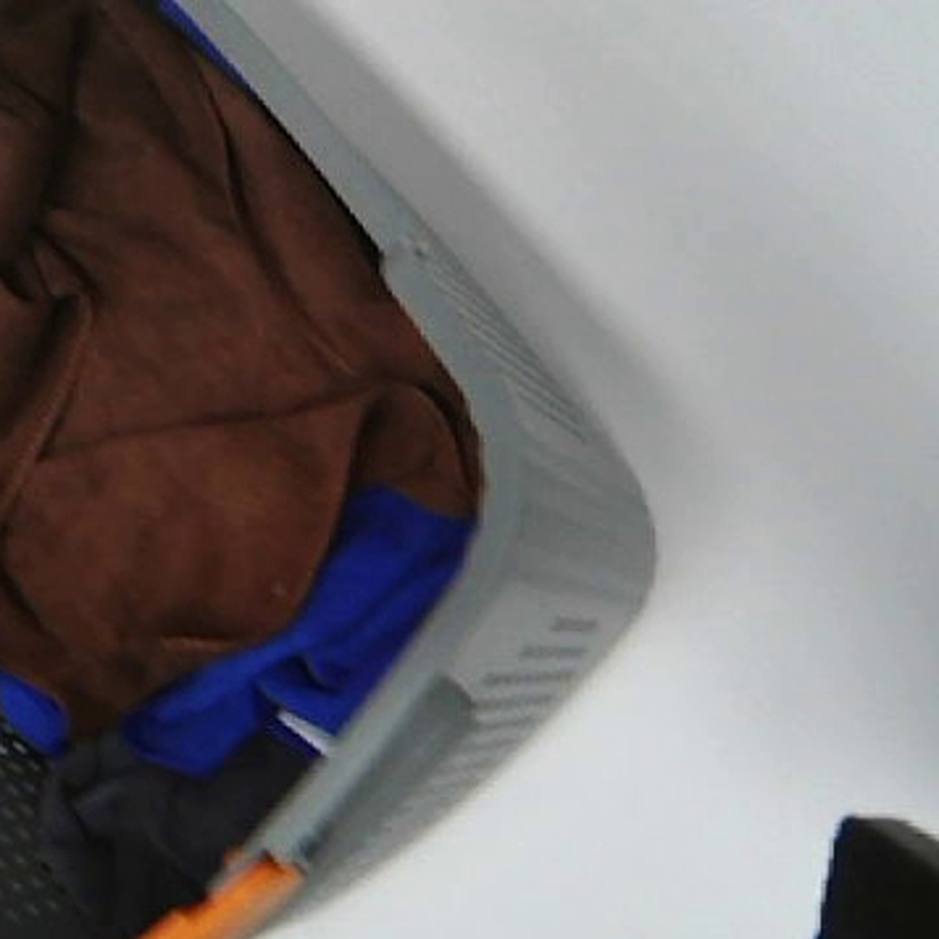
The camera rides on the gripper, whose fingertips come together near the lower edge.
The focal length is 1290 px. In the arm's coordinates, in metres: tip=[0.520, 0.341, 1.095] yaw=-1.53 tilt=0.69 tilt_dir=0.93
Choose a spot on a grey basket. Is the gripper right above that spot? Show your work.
Grey basket: at (519, 582)
Going straight down, the gripper lands at: (875, 728)
Error right in the image: about -0.051 m
Error up in the image: about 0.039 m
Image right, in the arm's axes = (cos(yaw), sin(yaw)) = (cos(-1.53), sin(-1.53)) = (0.041, -0.999)
Image up, in the arm's axes = (-sin(yaw), cos(yaw)) = (0.999, 0.041)
Move = error right * image right + error up * image up = -0.051 * (0.041, -0.999) + 0.039 * (0.999, 0.041) = (0.037, 0.053) m
Target = tip + move = (0.520, 0.341) + (0.037, 0.053) = (0.557, 0.394) m
Distance to move = sqrt(0.037^2 + 0.053^2) = 0.065 m
Lined up (within 0.02 m)? 0.065 >= 0.02, so no
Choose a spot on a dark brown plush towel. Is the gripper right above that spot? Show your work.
Dark brown plush towel: at (101, 345)
Going straight down, the gripper lands at: (875, 728)
Error right in the image: about -0.255 m
Error up in the image: about 0.135 m
Image right, in the arm's axes = (cos(yaw), sin(yaw)) = (cos(-1.53), sin(-1.53)) = (0.041, -0.999)
Image up, in the arm's axes = (-sin(yaw), cos(yaw)) = (0.999, 0.041)
Move = error right * image right + error up * image up = -0.255 * (0.041, -0.999) + 0.135 * (0.999, 0.041) = (0.124, 0.260) m
Target = tip + move = (0.520, 0.341) + (0.124, 0.260) = (0.644, 0.601) m
Distance to move = sqrt(0.124^2 + 0.260^2) = 0.288 m
Lined up (within 0.02 m)? 0.288 >= 0.02, so no
